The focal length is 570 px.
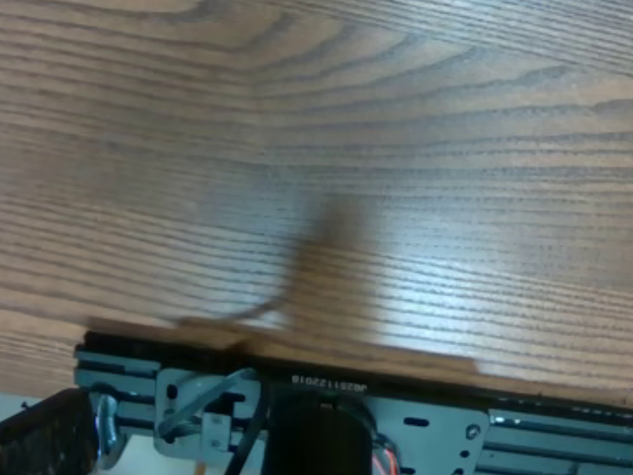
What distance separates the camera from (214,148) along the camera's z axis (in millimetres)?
308

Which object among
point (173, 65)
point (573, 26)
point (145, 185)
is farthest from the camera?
point (145, 185)

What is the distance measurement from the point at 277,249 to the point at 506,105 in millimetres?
150

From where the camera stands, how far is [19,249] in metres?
0.346

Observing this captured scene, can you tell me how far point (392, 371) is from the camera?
36.1 cm

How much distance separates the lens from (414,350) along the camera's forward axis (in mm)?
352

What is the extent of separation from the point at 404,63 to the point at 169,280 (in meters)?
0.184

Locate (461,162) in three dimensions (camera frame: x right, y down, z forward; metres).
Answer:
(0.079, -0.040, 0.298)

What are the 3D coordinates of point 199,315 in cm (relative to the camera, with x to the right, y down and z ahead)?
(-7.0, 4.7, 35.4)

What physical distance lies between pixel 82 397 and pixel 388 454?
292mm

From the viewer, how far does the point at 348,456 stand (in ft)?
0.993

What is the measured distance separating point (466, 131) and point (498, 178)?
0.106 feet

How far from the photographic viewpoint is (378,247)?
1.065 ft

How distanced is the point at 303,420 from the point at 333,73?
186mm

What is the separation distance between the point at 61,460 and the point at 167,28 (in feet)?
0.784

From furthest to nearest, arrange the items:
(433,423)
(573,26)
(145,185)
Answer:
(433,423)
(145,185)
(573,26)

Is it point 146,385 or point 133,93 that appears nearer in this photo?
point 133,93

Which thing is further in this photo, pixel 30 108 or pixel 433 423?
pixel 433 423

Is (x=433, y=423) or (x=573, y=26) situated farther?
(x=433, y=423)

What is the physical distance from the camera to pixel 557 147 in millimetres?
290

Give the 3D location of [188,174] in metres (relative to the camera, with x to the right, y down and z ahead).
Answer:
(-0.068, -0.034, 0.316)

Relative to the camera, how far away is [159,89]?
29.8cm

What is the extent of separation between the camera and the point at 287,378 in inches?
13.28
